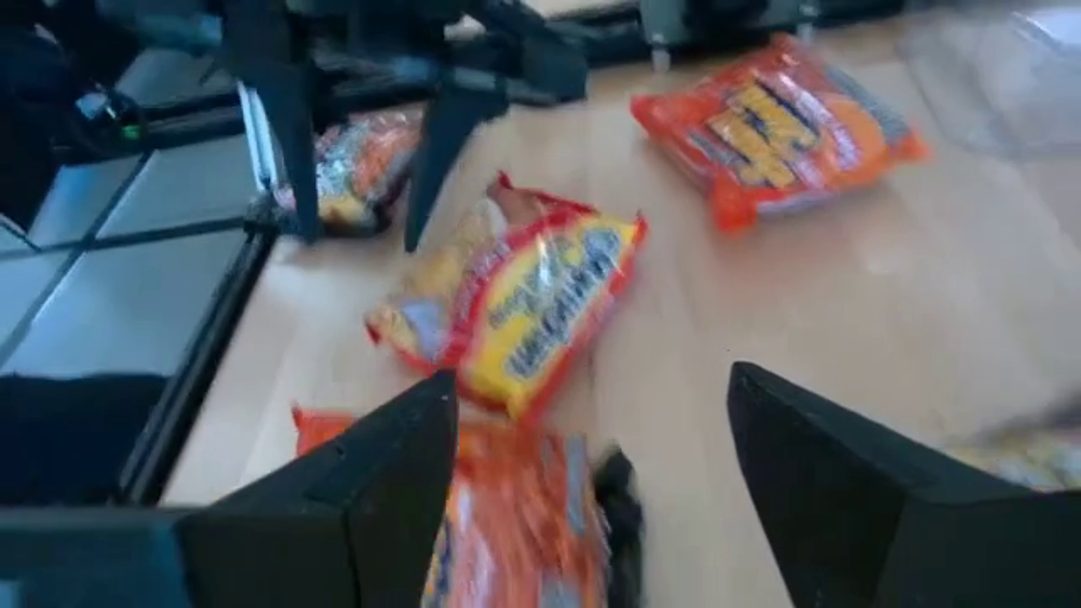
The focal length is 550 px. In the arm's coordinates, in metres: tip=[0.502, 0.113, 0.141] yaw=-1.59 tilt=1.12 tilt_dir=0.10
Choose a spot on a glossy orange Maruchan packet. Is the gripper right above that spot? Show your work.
Glossy orange Maruchan packet: pixel (779, 134)
Spot straight below the gripper: (649, 584)
Offset right in the picture ≈ 0.102 m
Offset up in the picture ≈ 0.208 m
Picture right, in the arm's axes = (cos(yaw), sin(yaw)) = (cos(-1.59), sin(-1.59)) = (-0.019, -1.000)
Picture up, in the arm's axes = (-sin(yaw), cos(yaw)) = (1.000, -0.019)
Move = offset right × picture right + offset up × picture up = 0.102 × (-0.019, -1.000) + 0.208 × (1.000, -0.019) = (0.206, -0.106) m
New position = tip + move = (0.502, 0.113) + (0.206, -0.106) = (0.708, 0.007) m
Length of the move = √(0.206² + (-0.106)²) = 0.232 m
Lined up (within 0.02 m)? 0.232 ≥ 0.02, so no
